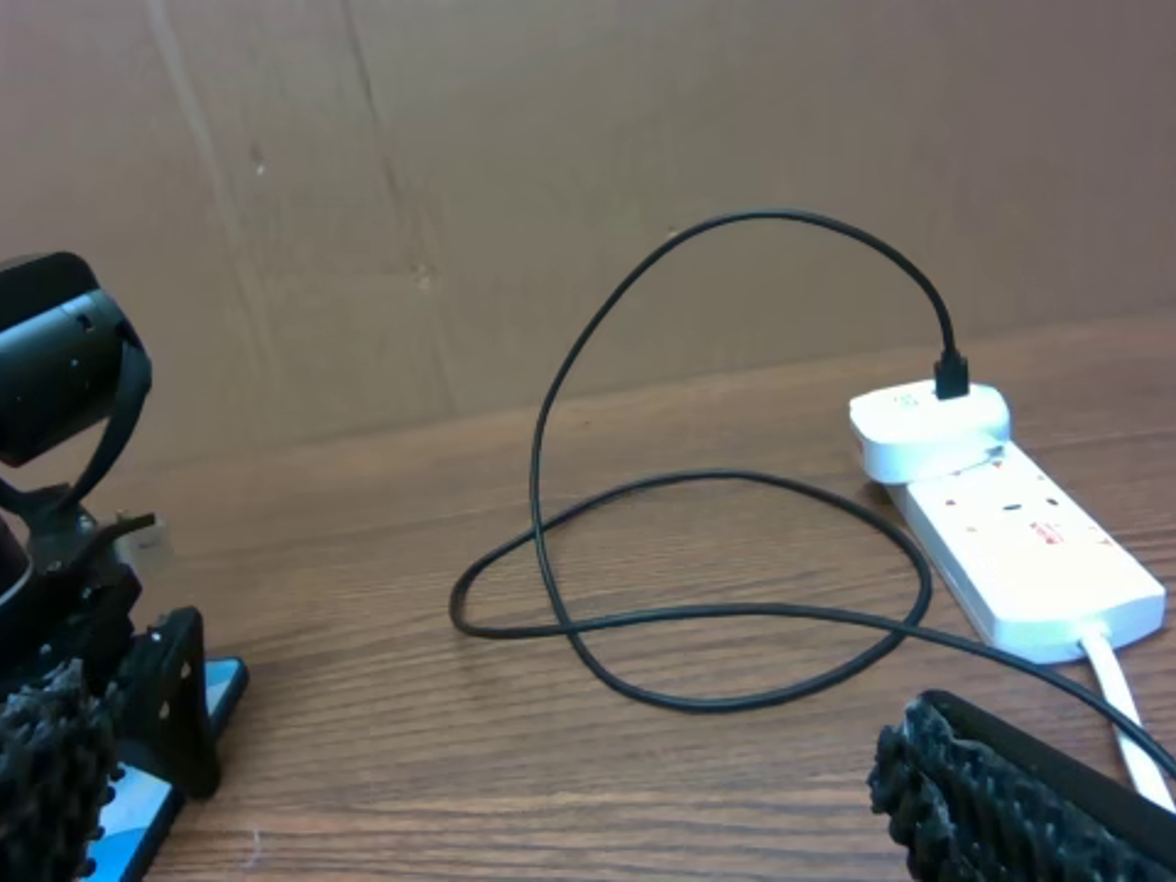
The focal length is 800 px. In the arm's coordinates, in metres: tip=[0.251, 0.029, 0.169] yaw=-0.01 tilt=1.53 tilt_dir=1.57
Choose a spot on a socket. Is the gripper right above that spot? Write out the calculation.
Socket: at (1017, 542)
Going straight down, the gripper lands: below the picture
Error right in the picture ≈ 0.177 m
Error up in the picture ≈ 0.209 m
Picture right, in the arm's axes = (cos(yaw), sin(yaw)) = (cos(-0.01), sin(-0.01)) = (1.000, -0.010)
Picture up, in the arm's axes = (-sin(yaw), cos(yaw)) = (0.010, 1.000)
Move = error right · picture right + error up · picture up = 0.177 · (1.000, -0.010) + 0.209 · (0.010, 1.000) = (0.179, 0.207) m
Target = tip + move = (0.251, 0.029) + (0.179, 0.207) = (0.430, 0.236) m
Length of the move = √(0.179² + 0.207²) = 0.274 m
Lined up (within 0.02 m)? 0.274 ≥ 0.02, so no
